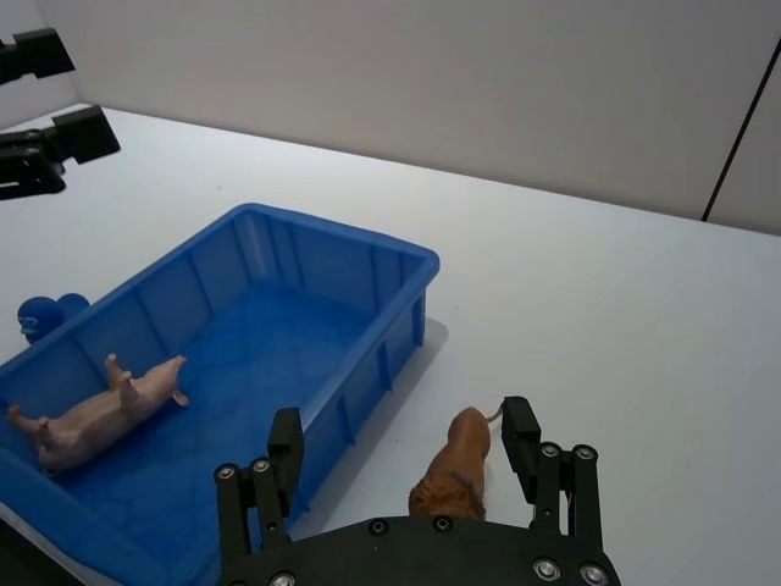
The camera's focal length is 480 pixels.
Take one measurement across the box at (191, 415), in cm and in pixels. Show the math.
Real size ≈ 25.1 cm
Edge pixels: (33, 527), (428, 249)
Size in pixels = √((428 − 33)² + (527 − 249)²) = 483 px
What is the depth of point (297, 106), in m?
0.613
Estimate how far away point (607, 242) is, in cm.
44.4
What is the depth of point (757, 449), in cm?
28.3
